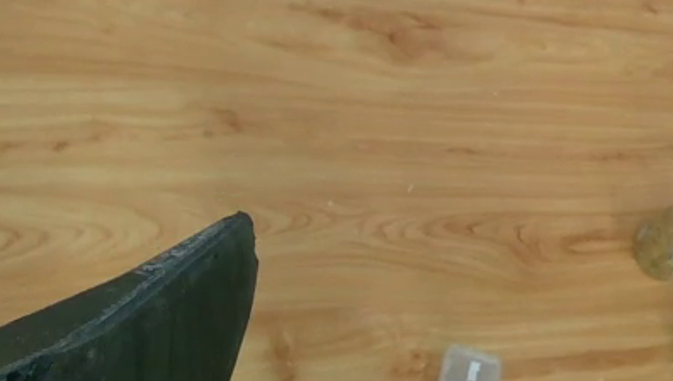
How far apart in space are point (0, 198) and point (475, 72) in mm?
369

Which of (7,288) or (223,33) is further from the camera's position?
(223,33)

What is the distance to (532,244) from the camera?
1.892 ft

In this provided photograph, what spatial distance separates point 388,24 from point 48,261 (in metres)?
0.319

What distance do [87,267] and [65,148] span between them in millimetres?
87

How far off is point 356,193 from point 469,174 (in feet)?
0.318

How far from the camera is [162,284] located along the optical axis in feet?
0.361

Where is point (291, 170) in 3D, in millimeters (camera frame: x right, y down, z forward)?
(-31, -15, 565)

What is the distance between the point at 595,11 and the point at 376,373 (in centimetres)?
41.8

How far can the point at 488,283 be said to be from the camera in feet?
1.828

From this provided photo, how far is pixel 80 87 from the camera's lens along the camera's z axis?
56.2 cm

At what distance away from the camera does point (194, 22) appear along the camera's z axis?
0.601m

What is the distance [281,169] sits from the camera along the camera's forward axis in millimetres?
565

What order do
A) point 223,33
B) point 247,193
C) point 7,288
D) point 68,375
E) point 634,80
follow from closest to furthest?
point 68,375 < point 7,288 < point 247,193 < point 223,33 < point 634,80

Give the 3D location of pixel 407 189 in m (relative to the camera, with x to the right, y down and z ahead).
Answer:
(0.057, -0.001, 0.576)

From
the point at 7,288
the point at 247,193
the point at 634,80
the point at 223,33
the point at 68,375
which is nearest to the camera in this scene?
the point at 68,375

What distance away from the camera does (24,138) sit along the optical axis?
1.770 ft

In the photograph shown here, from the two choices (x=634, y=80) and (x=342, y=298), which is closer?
(x=342, y=298)

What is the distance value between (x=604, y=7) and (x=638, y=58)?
0.064 meters

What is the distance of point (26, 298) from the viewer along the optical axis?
50.0 cm

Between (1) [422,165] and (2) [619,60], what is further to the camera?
(2) [619,60]

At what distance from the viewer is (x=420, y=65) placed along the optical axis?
0.626 metres

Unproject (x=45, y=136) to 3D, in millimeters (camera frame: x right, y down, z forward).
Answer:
(-195, -38, 543)
